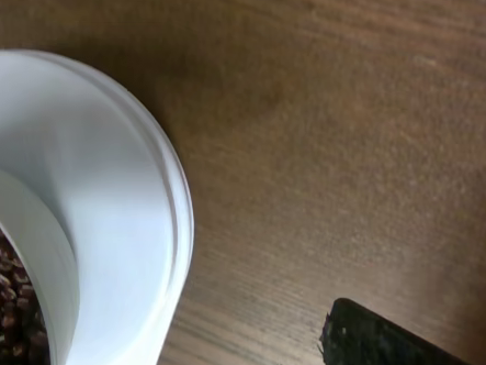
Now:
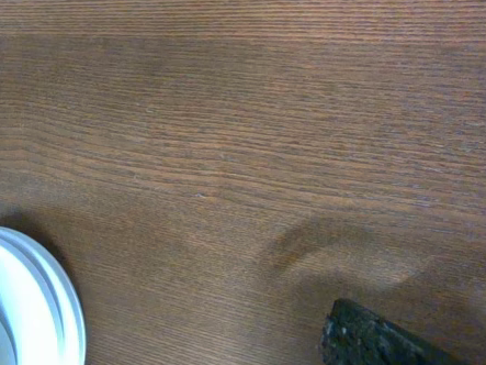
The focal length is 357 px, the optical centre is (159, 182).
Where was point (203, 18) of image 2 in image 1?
out of view
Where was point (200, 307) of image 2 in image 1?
[375, 226]
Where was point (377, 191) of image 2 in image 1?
out of view
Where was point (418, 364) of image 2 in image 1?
on the gripper
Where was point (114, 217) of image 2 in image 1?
[263, 72]
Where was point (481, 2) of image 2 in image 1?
out of view
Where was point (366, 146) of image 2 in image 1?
out of view
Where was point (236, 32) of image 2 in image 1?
out of view
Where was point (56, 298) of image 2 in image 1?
[171, 184]
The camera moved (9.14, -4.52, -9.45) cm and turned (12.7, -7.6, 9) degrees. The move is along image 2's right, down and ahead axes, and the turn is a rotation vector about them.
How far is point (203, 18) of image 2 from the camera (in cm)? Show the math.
Match in image 1: out of view, so can't triangulate
Depth ~ 23.7 cm
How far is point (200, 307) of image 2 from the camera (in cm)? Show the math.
Match in image 1: (375, 226)
Lens distortion: small
With the camera's turn undone = (375, 226) rotated by (-12.7, 7.6, -9) degrees = (470, 274)
Parallax in x = 470 - 200 = 270 px
Pixels from centre = 470 - 159 = 311 px
Depth = (focal length * move right - pixels from centre * move ahead) / parallax = (357 * 9.14 - 311 * (-9.45)) / 270 = (3262.98 - (-2938.95)) / 270 = 6201.93 / 270 = 23.0 cm
